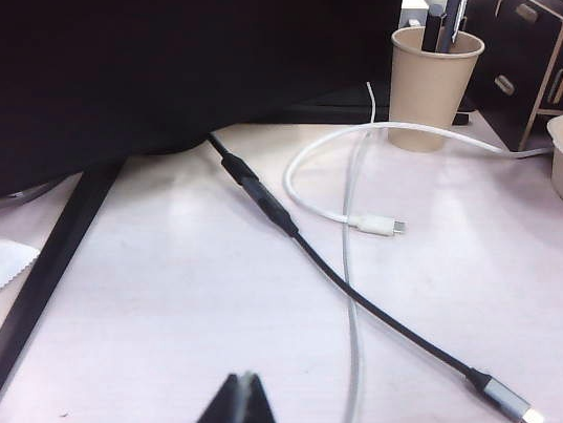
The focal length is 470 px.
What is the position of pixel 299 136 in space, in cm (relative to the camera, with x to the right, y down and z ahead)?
(1.7, -7.0, 44.5)

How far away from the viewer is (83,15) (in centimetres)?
25.5

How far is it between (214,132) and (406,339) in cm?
26.7

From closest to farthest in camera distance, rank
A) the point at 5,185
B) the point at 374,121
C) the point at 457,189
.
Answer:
the point at 5,185, the point at 457,189, the point at 374,121

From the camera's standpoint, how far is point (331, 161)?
0.411m

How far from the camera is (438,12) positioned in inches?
13.44

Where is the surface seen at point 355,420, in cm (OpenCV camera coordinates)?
(3.5, 9.7, 22.5)

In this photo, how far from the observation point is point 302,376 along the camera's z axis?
0.243 meters

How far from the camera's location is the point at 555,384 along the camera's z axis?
0.241 metres

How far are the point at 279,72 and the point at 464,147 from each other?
19.2cm

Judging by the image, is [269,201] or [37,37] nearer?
[37,37]

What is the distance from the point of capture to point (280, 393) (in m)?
0.235

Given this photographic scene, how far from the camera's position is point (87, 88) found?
278 millimetres

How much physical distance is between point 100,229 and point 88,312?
2.93 inches

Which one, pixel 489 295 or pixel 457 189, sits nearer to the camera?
pixel 489 295

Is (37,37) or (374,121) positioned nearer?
(37,37)

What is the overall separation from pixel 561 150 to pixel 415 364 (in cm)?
20.2

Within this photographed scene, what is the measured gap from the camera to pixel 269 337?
0.262 m

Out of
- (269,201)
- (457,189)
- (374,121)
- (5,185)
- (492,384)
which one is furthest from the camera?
(374,121)

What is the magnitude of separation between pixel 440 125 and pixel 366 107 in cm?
8.7

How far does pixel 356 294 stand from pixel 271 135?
0.691 feet

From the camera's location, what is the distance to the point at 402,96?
0.407 meters

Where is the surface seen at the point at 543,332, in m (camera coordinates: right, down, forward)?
(0.147, 0.068, 0.268)
